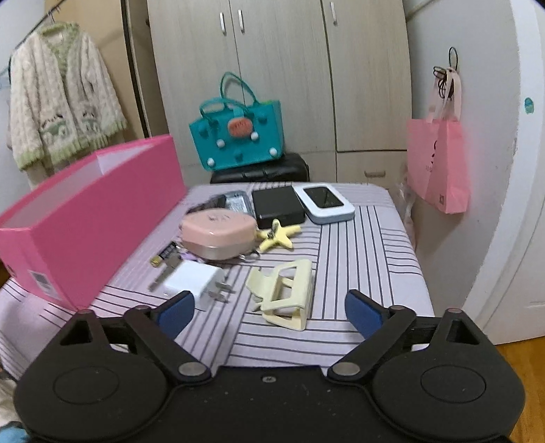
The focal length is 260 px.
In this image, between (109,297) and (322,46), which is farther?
(322,46)

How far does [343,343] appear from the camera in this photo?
166 mm

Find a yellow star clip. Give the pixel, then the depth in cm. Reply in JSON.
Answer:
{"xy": [277, 234], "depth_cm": 27.9}

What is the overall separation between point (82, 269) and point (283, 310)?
20.0 centimetres

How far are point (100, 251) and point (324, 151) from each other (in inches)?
37.29

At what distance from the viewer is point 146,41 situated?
0.824 metres

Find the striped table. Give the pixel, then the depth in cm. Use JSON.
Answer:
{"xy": [377, 245], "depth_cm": 26.0}

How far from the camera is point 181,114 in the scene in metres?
0.972

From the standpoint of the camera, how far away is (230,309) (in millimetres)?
207

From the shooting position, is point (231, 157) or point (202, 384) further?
point (231, 157)

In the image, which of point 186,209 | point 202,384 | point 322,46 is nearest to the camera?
point 202,384

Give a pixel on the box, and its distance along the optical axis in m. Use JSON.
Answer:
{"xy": [83, 224], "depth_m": 0.207}

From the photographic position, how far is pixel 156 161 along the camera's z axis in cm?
33.7

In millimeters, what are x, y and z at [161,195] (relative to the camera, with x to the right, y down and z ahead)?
(-161, -39, 356)

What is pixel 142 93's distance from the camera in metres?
0.897

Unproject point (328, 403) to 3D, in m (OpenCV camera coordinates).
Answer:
(0.012, 0.038, 0.045)

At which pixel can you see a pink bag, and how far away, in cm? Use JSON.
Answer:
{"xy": [438, 164], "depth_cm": 62.8}

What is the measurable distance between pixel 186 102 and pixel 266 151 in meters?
0.415

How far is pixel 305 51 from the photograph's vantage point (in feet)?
2.707

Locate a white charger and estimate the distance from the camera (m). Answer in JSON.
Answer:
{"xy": [195, 278], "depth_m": 0.214}

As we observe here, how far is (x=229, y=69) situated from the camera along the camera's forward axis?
2.872ft

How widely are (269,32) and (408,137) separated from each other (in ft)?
2.089

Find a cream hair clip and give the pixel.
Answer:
(286, 294)
